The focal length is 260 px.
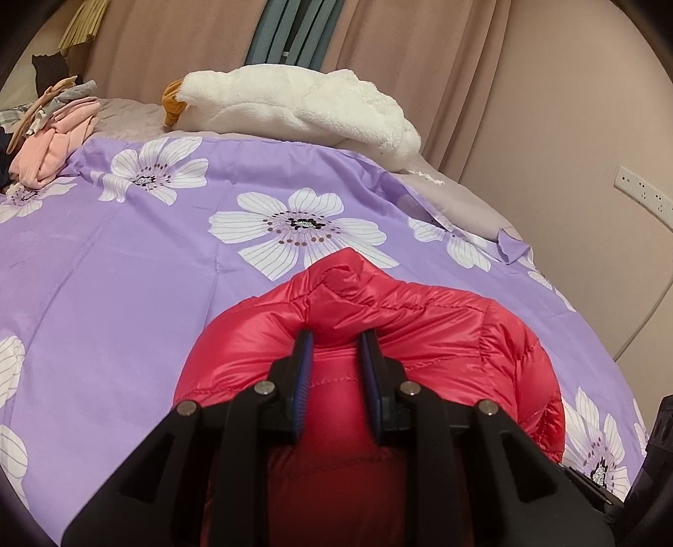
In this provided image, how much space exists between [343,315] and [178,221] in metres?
0.236

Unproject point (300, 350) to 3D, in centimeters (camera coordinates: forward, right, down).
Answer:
(9.9, -1.4, 3.0)

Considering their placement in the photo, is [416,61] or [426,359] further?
[416,61]

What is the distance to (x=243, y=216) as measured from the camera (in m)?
0.314

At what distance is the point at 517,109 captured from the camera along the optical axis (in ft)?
2.865

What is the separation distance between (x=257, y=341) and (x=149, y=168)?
0.412 m

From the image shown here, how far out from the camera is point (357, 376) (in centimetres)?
10.0

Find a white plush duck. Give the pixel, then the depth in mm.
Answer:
[294,105], 382 mm

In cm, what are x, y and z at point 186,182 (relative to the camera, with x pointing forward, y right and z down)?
(34.6, -24.1, -15.0)

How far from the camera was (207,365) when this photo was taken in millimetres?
94

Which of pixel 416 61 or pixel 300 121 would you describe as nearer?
pixel 300 121

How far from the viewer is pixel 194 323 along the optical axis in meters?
0.161

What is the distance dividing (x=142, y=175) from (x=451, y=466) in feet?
1.640

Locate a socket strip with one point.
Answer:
(639, 194)

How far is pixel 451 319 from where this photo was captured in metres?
0.118

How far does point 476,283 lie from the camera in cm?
38.0

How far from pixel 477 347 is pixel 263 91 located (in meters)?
0.496

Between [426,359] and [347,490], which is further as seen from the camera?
[426,359]

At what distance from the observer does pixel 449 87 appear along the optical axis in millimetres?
970
